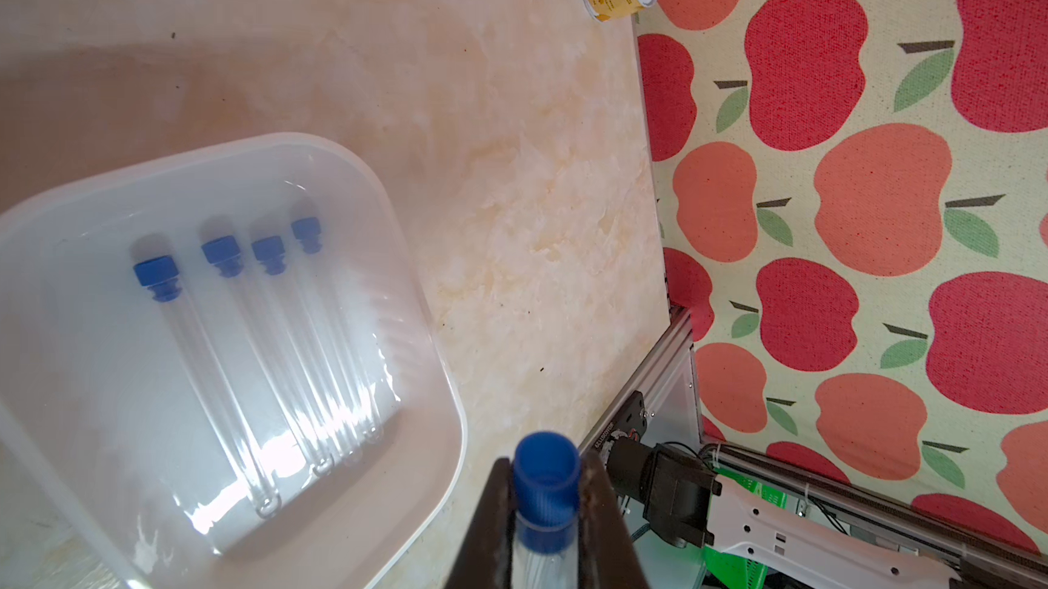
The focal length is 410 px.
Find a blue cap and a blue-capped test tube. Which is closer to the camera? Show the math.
Blue cap: pixel (545, 467), depth ≈ 8.8 cm
Blue-capped test tube: pixel (157, 272), depth ≈ 21.0 cm
Comparison: 8.8 < 21.0
Closer to the camera: blue cap
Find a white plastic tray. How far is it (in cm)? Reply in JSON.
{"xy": [73, 368], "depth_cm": 19.3}
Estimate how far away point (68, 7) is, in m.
0.188
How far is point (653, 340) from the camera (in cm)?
66.2
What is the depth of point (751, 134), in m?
0.592
